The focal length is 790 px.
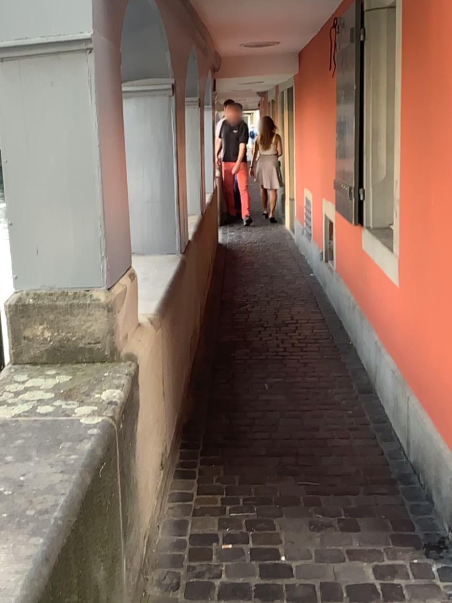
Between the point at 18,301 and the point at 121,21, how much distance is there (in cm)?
149

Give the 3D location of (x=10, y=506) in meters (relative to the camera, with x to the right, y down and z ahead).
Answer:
(-0.42, 0.40, 1.52)

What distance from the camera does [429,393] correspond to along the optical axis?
2.95 m

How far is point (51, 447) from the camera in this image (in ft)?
5.91

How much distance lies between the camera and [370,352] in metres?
4.36

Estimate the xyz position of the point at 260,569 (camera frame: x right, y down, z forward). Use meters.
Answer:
(0.11, 0.84, 2.51)

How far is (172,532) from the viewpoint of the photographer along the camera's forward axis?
2718 mm

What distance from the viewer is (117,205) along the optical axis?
239cm

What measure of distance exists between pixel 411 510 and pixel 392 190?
1.64 meters

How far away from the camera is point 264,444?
3.50 meters

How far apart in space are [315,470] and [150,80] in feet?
7.02

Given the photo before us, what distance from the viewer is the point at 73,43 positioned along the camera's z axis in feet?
7.35

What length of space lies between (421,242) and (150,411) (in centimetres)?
119

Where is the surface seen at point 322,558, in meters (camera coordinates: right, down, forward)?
(0.31, 0.82, 2.57)

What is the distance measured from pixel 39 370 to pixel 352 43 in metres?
3.05

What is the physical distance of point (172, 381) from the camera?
394cm

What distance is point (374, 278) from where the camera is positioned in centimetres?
424
